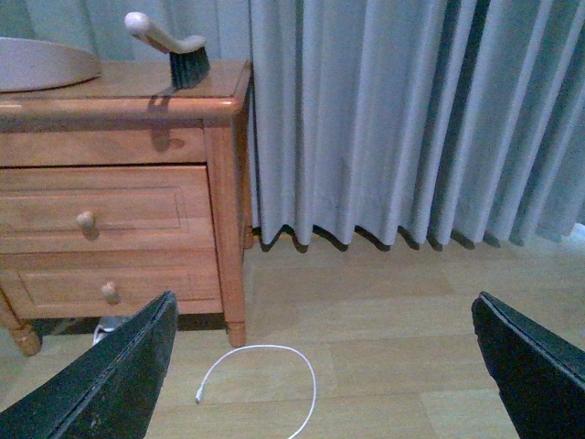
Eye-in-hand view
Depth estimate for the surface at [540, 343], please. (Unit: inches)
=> 3.1 inches
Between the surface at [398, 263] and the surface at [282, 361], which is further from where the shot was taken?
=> The surface at [398, 263]
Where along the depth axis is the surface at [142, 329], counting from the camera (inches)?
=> 3.2 inches
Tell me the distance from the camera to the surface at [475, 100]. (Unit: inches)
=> 31.8 inches
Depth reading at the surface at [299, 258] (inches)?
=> 41.3 inches
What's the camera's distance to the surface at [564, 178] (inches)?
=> 34.5 inches
